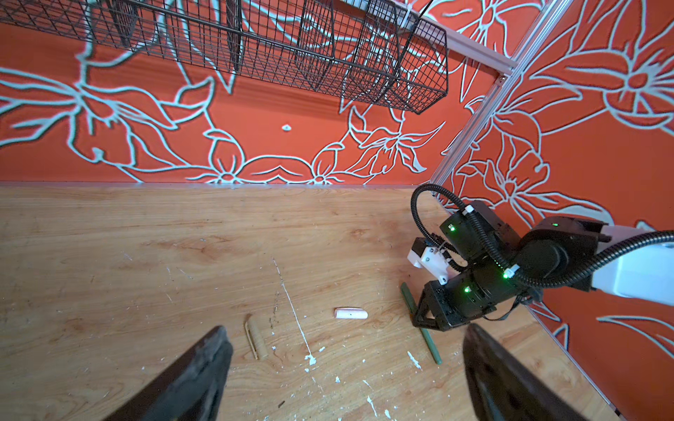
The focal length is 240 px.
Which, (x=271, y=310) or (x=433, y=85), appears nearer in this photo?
(x=271, y=310)

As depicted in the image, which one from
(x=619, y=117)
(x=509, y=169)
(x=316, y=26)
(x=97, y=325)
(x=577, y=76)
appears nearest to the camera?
(x=97, y=325)

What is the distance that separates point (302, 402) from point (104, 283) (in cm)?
31.2

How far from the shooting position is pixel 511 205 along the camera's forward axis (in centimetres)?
67.9

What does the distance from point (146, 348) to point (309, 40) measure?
49.9cm

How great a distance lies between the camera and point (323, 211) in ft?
1.90

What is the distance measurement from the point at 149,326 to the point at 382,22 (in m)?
0.59

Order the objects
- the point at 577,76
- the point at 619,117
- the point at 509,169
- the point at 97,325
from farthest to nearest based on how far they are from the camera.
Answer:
the point at 509,169, the point at 577,76, the point at 619,117, the point at 97,325

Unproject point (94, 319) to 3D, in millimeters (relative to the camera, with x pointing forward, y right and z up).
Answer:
(298, -314, -138)

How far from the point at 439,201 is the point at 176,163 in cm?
80.9

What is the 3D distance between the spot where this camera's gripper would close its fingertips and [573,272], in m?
0.28

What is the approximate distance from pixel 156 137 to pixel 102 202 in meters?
0.14

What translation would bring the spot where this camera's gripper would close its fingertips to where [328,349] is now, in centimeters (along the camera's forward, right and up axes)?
(27.0, -2.2, -16.0)

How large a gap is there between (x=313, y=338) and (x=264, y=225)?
227mm

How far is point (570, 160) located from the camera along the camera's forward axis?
564 millimetres

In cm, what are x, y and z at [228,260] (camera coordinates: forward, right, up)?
(41.1, -19.9, -9.4)

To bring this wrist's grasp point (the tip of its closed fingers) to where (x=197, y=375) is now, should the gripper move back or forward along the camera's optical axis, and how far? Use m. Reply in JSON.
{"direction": "back", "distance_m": 0.023}

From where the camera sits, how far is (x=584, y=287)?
24.5 cm

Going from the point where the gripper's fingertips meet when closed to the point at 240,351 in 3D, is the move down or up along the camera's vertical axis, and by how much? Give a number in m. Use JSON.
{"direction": "down", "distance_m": 0.140}

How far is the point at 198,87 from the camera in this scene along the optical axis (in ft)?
1.37

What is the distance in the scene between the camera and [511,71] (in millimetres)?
643

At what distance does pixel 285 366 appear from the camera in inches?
13.01

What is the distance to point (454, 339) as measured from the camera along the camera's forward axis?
44.8 cm

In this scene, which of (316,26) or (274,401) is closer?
(274,401)

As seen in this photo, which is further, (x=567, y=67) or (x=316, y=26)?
(x=567, y=67)

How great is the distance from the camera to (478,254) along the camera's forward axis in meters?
0.32

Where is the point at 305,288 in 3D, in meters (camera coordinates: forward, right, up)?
(0.422, -0.067, -0.143)
